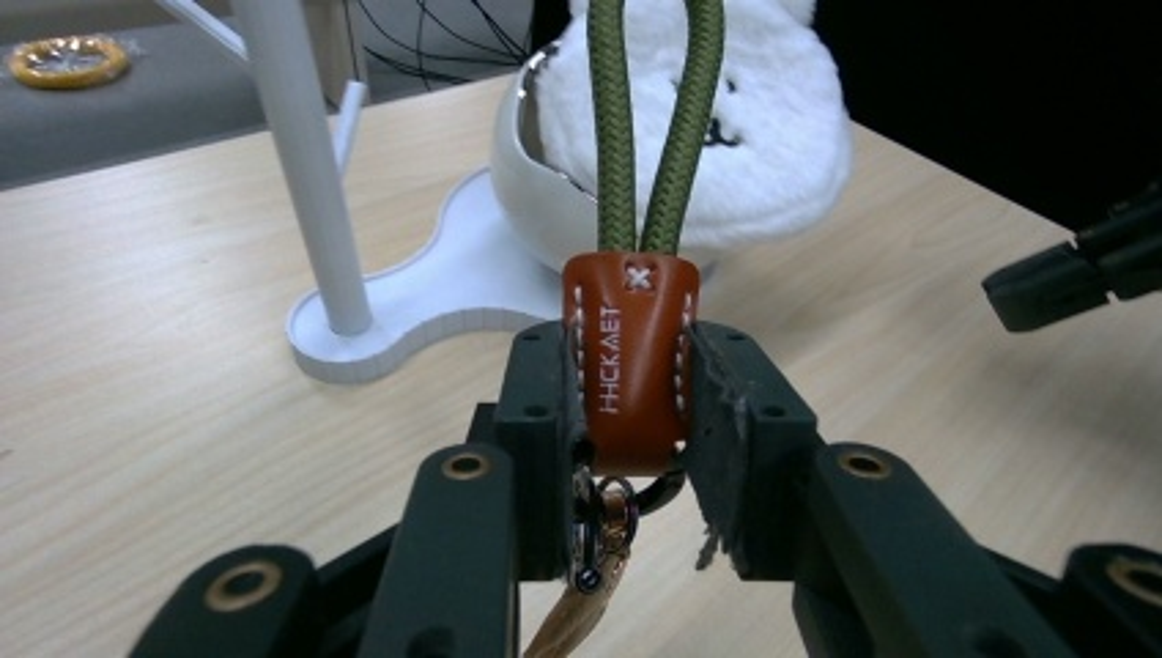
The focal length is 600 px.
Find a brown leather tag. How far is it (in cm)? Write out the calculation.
Location: (631, 291)
Opposite edges: (630, 253), (630, 472)
Apparent size = 472 - 253 = 219 px
Actual size ≈ 3.7 cm
Depth = focal length × actual size / apparent size = 600 × 3.7 / 219 = 10.1 cm
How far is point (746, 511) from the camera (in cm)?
7.8
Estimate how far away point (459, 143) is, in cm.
44.0
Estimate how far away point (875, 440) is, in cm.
28.6
